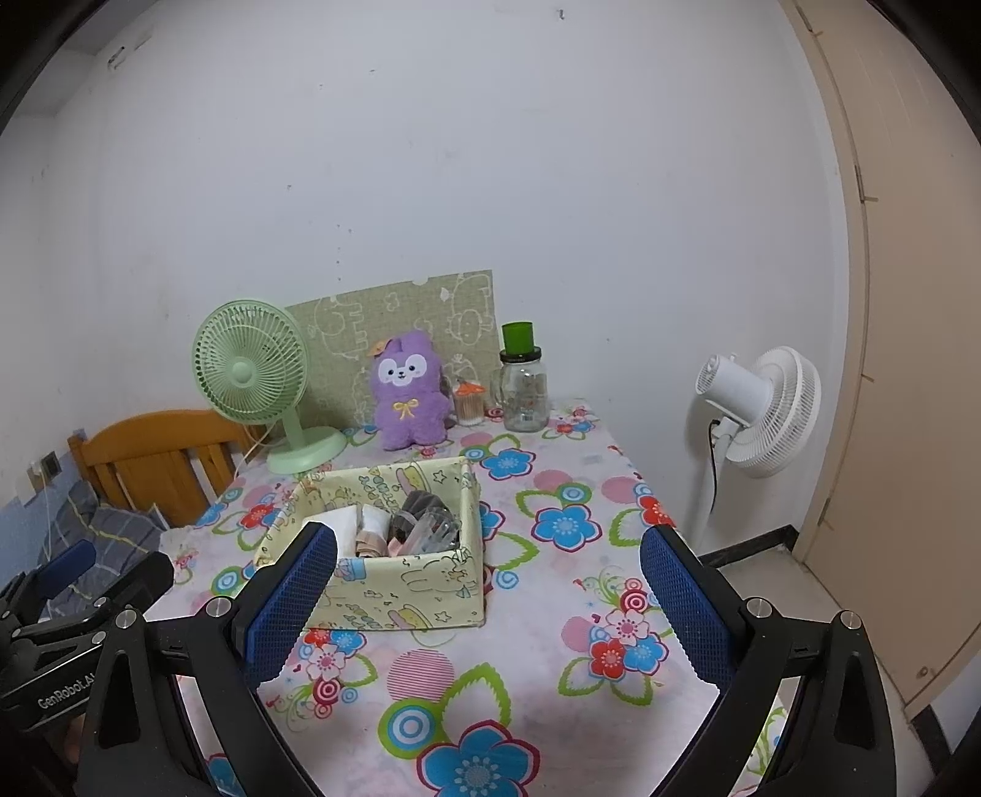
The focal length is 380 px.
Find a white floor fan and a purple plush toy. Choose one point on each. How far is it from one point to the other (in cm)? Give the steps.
White floor fan: at (761, 411), depth ≈ 61.3 cm
Purple plush toy: at (409, 392), depth ≈ 64.9 cm
Offset across the image ≈ 68.5 cm
Depth offset = 64.9 - 61.3 = 3.6 cm
Straight-line distance = sqrt(offset across the image^2 + depth offset^2) = sqrt(68.5^2 + 3.6^2) = 68.6 cm
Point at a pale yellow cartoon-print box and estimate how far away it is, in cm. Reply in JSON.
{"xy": [404, 597], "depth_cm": 28.2}
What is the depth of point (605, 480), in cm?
49.5
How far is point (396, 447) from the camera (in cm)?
66.0
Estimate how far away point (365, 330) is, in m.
0.720
